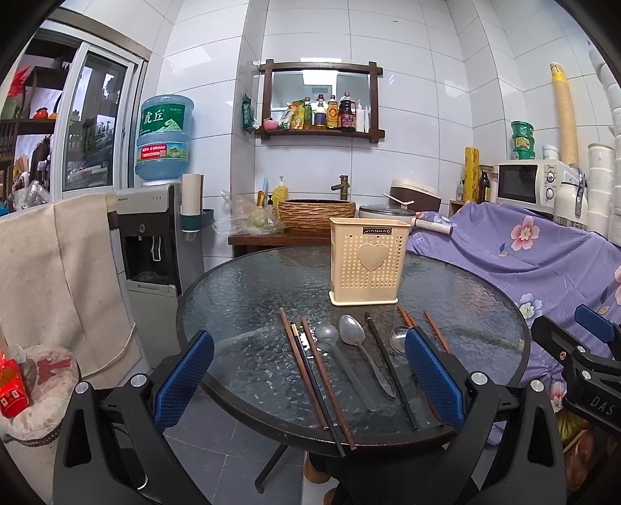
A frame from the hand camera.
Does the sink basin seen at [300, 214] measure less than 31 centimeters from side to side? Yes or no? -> Yes.
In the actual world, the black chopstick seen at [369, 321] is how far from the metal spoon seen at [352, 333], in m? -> 0.059 meters.
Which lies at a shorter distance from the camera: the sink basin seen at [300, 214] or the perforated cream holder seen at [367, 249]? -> The perforated cream holder.
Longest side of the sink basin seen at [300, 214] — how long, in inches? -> 14.2 inches.
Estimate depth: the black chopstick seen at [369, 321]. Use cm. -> 37.9 centimeters.
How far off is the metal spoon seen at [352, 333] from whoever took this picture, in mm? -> 333 millimeters.
